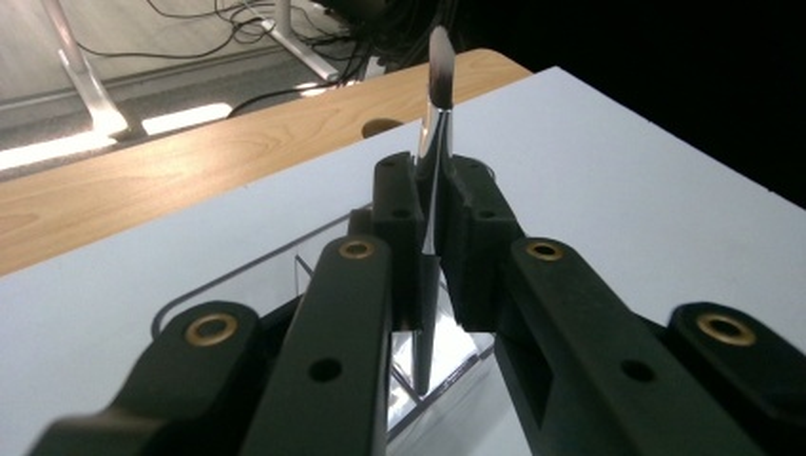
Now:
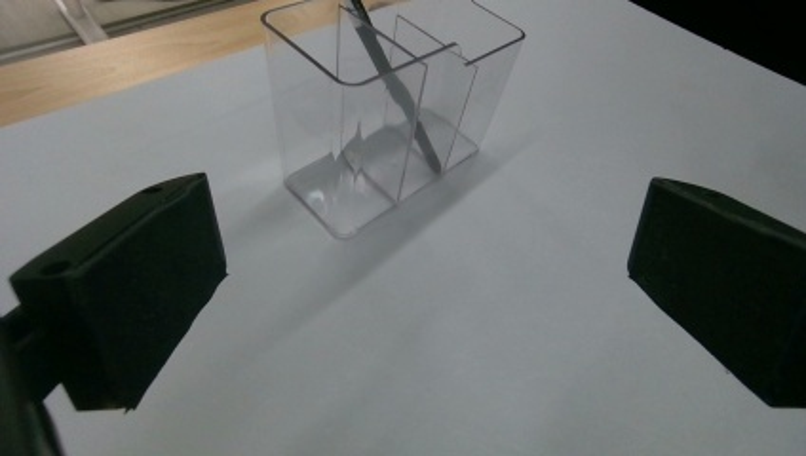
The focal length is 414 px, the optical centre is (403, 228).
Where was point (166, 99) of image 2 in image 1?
[82, 283]
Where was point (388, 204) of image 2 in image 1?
out of view
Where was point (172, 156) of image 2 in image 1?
[64, 389]
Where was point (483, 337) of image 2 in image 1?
out of view
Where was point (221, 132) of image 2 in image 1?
[146, 340]
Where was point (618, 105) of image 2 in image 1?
[661, 279]
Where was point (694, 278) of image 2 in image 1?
on the gripper
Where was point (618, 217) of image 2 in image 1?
out of view
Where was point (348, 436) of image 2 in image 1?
out of view
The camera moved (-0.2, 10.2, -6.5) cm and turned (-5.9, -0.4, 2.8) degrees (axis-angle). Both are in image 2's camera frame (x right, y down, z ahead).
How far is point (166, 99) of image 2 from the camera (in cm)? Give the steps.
In image 1: (82, 283)
Lens distortion: small
With the camera's turn undone = (82, 283) rotated by (5.9, 0.4, -2.8) degrees = (92, 255)
Shift in y = 255 - 99 = 156 px
Pixels from centre = 255 - 228 = 27 px
Depth = (focal length * move down - pixels from centre * move ahead) / shift = (414 * 10.2 - 27 * (-6.5)) / 156 = (4222.8 - (-175.5)) / 156 = 4398.3 / 156 = 28.2 cm
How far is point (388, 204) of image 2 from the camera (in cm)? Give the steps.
In image 1: out of view, so can't triangulate
Depth ≈ 24.1 cm
